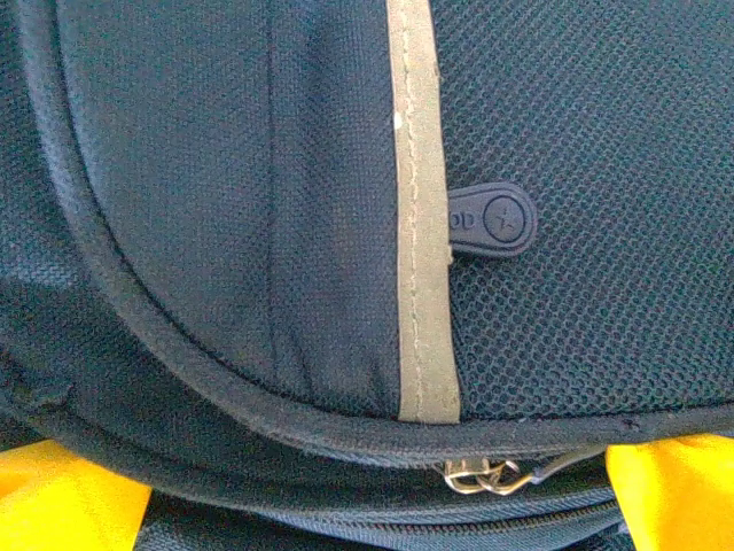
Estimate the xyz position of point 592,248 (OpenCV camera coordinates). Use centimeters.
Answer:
(4.6, -0.6, 9.3)

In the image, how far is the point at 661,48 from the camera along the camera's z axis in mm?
108

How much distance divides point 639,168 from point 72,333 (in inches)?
4.91

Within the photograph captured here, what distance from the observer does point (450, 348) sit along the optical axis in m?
0.08

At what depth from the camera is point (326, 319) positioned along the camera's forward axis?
0.09 meters

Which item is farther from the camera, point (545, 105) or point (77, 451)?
point (545, 105)

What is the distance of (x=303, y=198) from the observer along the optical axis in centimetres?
9.2

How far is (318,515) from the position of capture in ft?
0.31

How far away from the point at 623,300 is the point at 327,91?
76 mm

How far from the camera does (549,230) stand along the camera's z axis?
0.09 m

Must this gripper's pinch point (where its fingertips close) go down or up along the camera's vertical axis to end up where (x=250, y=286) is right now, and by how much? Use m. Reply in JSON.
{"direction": "up", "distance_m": 0.033}

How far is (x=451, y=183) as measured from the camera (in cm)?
9.0

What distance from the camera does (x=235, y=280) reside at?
0.286 feet

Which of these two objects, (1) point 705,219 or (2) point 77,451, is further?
(1) point 705,219

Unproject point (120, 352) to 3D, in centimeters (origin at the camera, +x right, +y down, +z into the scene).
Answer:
(-5.0, 1.5, 8.9)

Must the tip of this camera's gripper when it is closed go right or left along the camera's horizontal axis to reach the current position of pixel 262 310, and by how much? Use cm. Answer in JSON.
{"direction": "left", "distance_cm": 2.3}

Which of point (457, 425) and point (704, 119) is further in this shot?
point (704, 119)

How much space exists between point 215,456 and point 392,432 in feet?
0.13

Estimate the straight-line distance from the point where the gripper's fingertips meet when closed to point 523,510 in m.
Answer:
0.04

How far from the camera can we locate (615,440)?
0.262ft

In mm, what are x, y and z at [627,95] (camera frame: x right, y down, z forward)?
(59, -42, 103)

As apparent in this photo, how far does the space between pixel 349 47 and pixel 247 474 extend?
0.299 ft

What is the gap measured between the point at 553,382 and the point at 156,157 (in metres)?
0.09

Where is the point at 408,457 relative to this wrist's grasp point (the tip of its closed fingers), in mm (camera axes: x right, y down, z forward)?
(5, -4, -15)
